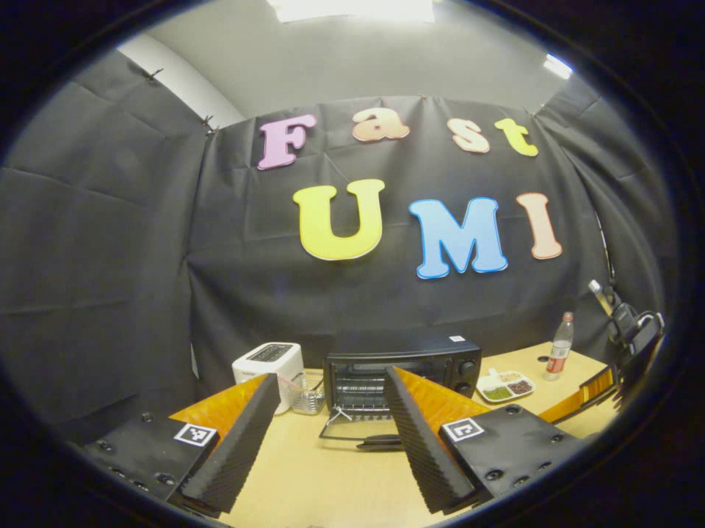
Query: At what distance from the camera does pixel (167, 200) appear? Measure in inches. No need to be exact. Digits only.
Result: 29
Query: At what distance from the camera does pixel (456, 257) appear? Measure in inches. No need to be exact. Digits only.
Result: 31
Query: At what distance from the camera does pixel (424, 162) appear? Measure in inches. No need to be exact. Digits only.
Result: 34
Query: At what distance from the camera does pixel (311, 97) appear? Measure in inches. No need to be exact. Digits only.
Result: 85
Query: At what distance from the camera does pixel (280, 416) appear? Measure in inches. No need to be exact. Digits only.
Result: 19
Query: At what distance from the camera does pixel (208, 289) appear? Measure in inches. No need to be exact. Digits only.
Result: 33
